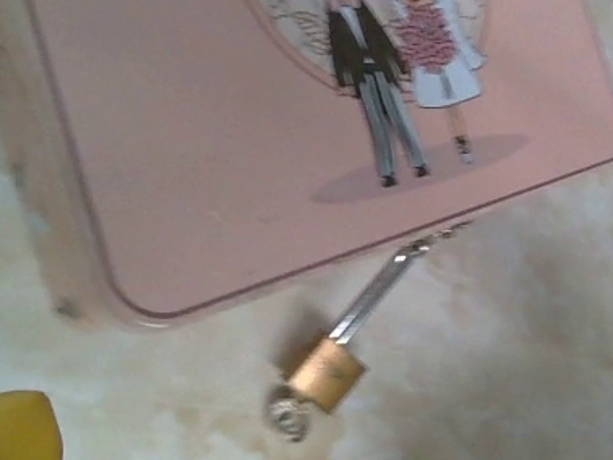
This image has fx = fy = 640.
Q1. if the hand moves 200 millimetres straight ahead, does it still fall short of the pink tin at <188, 44>
(Y/N)
A1. N

Q2. lateral offset of the pink tin at <188, 44> from the gripper fingers?
A2. left 53 millimetres

Q3. Tell me whether the pink tin at <188, 44> is above or below the gripper axis in the wrist view, and how far.
A3. up 32 millimetres

